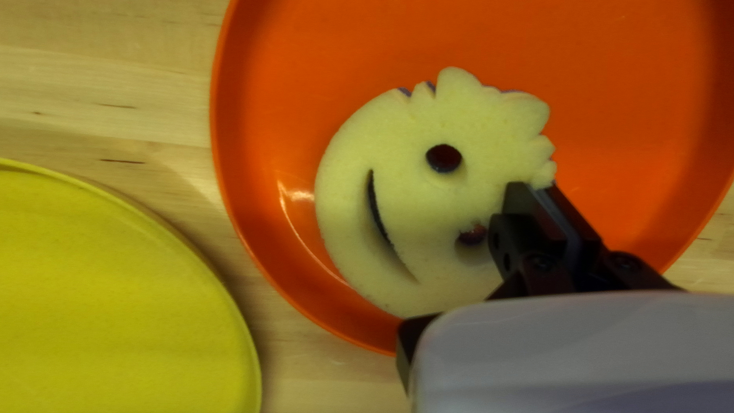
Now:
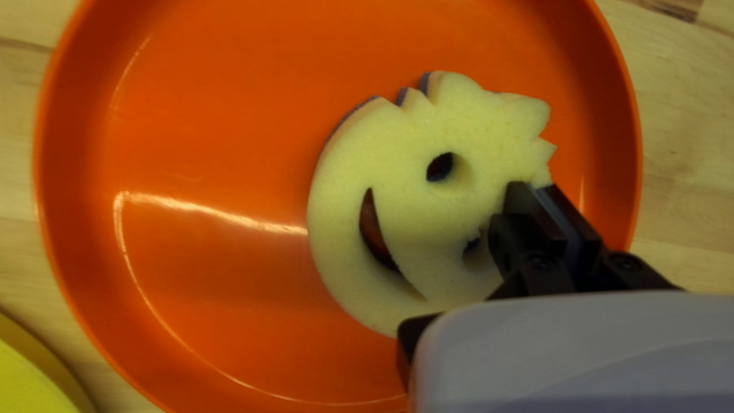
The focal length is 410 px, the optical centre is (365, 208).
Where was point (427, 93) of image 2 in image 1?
moved
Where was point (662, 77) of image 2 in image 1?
out of view
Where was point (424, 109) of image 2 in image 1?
moved
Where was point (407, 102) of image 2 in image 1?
moved
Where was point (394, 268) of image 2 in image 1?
moved
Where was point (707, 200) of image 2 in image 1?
out of view
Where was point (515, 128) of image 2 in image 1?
moved
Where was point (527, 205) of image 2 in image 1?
on the gripper
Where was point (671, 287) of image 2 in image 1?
on the gripper
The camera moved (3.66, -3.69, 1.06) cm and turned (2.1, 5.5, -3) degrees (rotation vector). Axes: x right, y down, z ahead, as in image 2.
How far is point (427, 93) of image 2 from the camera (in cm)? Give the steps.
Match in image 1: it moved, so can't triangulate
Estimated depth ~ 15.3 cm
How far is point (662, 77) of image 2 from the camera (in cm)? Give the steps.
Match in image 1: out of view, so can't triangulate
Estimated depth ~ 19.5 cm
